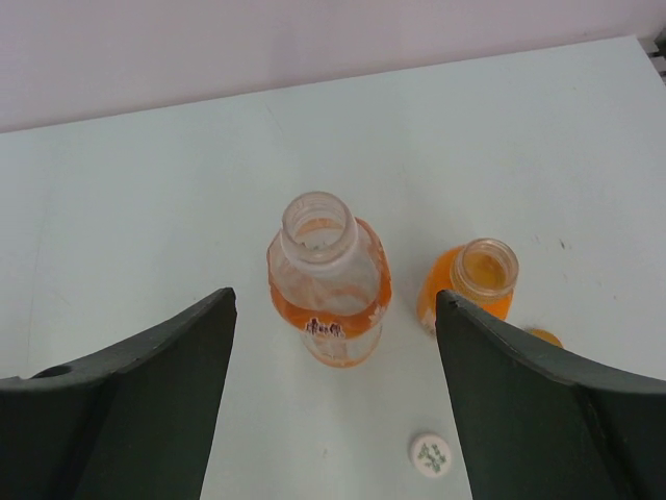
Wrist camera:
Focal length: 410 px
(1) Does a band rising from the image's bottom edge touch the already-uncapped tall orange bottle at column 480, row 270 before it touches the white cap at column 431, row 452? Format: JSON
Solution: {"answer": "no"}
(2) With the camera held level facing north, which way from centre lies the already-uncapped tall orange bottle at column 480, row 270, east or west? Format: JSON
Solution: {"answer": "east"}
(3) Would turning the camera left reduce the error in centring the already-uncapped tall orange bottle at column 480, row 270? Format: JSON
Solution: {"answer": "no"}
(4) If this photo were flipped upside down, would the white cap at column 431, row 452 appear below the already-uncapped tall orange bottle at column 480, row 270? Format: JSON
Solution: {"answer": "no"}
